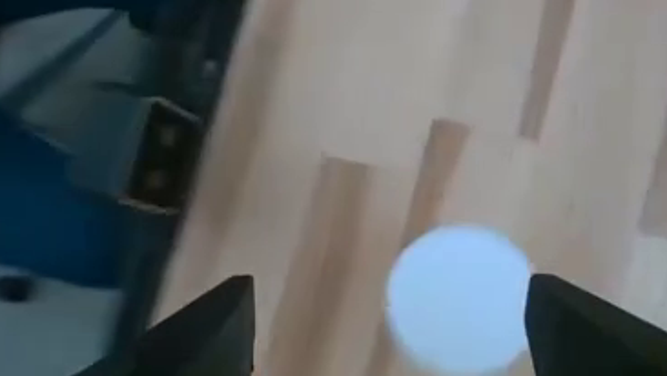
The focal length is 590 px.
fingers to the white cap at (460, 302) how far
5.9 centimeters
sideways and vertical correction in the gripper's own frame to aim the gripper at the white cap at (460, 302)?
2.4 centimeters right, 2.7 centimeters down
